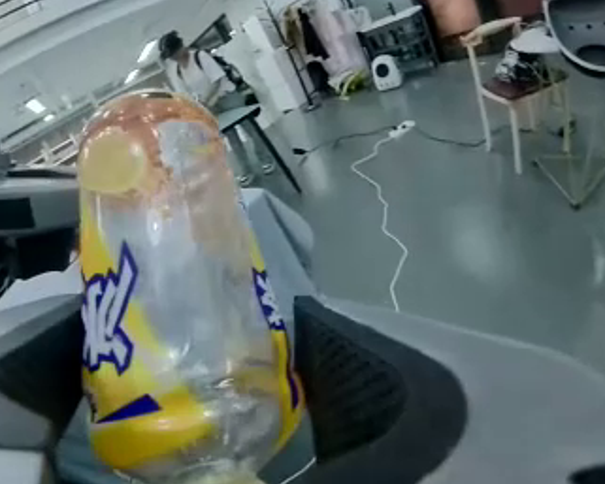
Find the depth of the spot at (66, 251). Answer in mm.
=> 165mm, roughly.
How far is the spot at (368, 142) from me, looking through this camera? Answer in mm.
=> About 2442mm.
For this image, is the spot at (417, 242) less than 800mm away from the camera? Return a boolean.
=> false
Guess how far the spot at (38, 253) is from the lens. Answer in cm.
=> Somewhere near 15.5cm.
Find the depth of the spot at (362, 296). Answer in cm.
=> 131.5cm or so.
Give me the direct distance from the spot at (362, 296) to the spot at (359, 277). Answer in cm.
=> Straight line: 11.2cm.
